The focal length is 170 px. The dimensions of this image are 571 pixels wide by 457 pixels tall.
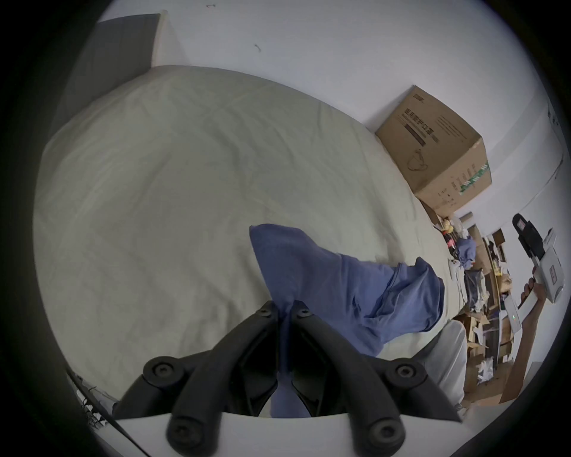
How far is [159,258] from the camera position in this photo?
165 millimetres

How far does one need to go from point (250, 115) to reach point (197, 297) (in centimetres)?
45.1

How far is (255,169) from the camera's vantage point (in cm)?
29.4

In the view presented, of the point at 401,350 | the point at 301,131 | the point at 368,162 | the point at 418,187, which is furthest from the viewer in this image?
the point at 418,187

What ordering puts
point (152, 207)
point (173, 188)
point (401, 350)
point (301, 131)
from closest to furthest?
point (152, 207), point (173, 188), point (401, 350), point (301, 131)

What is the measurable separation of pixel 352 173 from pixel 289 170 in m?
0.22

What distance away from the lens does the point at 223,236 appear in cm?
21.4

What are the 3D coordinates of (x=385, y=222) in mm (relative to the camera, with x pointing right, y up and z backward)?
(266, 16, -402)

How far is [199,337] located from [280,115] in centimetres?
57.8

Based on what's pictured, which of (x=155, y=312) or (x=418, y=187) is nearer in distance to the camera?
(x=155, y=312)

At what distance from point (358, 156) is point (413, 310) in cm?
52.3

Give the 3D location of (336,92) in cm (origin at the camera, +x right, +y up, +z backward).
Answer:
(30.4, 81.6, -76.5)

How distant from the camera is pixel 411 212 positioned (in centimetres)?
54.0

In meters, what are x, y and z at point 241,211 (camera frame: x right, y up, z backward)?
(-0.065, 0.026, -0.242)

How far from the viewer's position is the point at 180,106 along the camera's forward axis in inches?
12.10

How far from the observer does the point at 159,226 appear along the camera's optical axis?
0.593 ft

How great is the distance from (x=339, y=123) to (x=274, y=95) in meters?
0.33

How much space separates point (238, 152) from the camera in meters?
0.30

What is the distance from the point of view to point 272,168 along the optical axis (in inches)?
12.33

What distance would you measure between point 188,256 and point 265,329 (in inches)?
6.04

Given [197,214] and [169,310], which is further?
[197,214]

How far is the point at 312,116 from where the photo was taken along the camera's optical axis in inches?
22.30

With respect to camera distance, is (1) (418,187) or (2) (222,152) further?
(1) (418,187)
